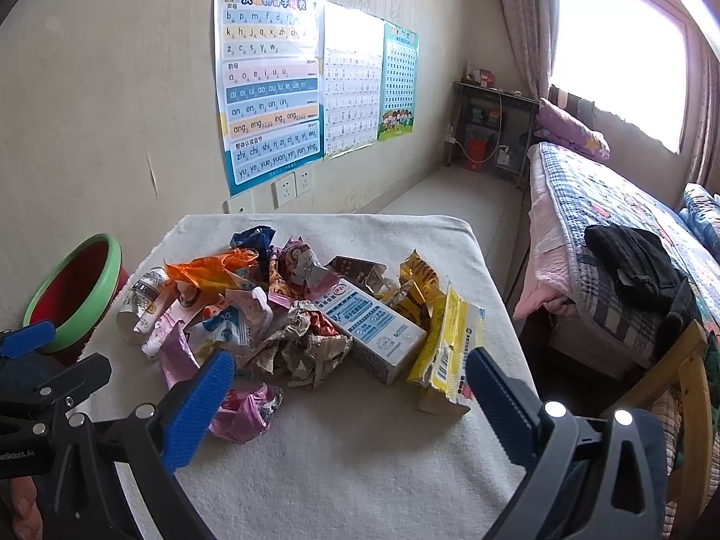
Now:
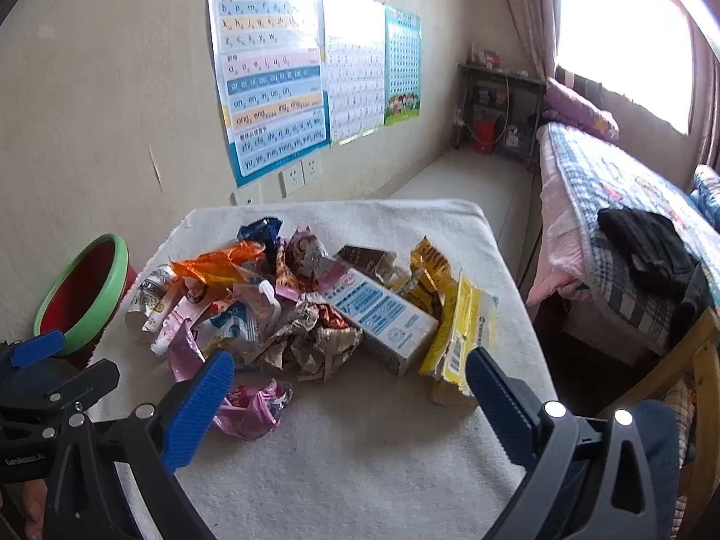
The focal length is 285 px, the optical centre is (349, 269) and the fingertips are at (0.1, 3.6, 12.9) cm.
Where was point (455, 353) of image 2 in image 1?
[442, 362]
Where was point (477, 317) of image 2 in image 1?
[464, 329]
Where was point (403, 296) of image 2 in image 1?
[392, 307]
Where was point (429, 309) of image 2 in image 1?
[417, 320]
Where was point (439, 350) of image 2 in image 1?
[427, 359]
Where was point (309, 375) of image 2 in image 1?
[299, 381]
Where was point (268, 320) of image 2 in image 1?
[260, 326]
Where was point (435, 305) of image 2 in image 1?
[424, 317]
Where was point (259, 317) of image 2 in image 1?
[251, 323]
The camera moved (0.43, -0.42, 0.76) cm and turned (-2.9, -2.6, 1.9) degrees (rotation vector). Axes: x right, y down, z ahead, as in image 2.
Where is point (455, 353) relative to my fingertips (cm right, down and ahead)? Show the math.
In image 1: (442, 362)
Lens distortion: small
With the camera's turn undone = (442, 362) rotated by (2.9, 2.6, -1.9) degrees = (458, 344)
Shift in y = 344 − 353 = -9 px, too small to triangulate
Depth ≈ 21.1 cm
Right of the camera ≈ 8.6 cm
Down from the camera ≈ 6.8 cm
Offset = (right, down, depth) − fingertips = (8.6, 6.8, 21.1) − (0.1, 3.6, 12.9) = (8.5, 3.2, 8.2) cm
Between the fingers? no
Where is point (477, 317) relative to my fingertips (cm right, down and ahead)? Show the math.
In image 1: (464, 329)
Lens distortion: small
With the camera's turn undone = (464, 329) rotated by (2.9, 2.6, -1.9) degrees = (480, 311)
Shift in y = 311 − 317 = -6 px, too small to triangulate
Depth ≈ 24.7 cm
Right of the camera ≈ 12.2 cm
Down from the camera ≈ 4.6 cm
Offset = (right, down, depth) − fingertips = (12.2, 4.6, 24.7) − (0.1, 3.6, 12.9) = (12.1, 1.0, 11.8) cm
Between the fingers? no
